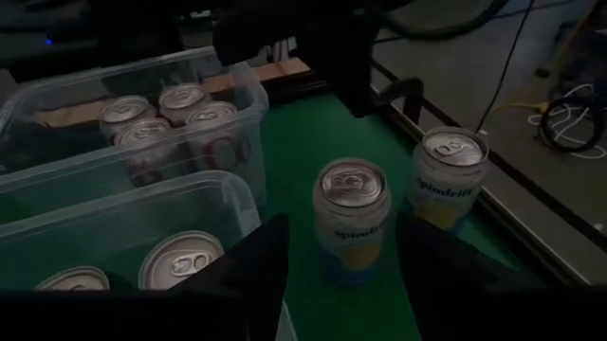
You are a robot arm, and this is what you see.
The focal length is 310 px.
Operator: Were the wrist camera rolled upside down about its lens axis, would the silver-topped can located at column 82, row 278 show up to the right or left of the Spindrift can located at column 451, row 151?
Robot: right
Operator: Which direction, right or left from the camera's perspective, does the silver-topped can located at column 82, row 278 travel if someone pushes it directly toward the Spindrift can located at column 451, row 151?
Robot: right
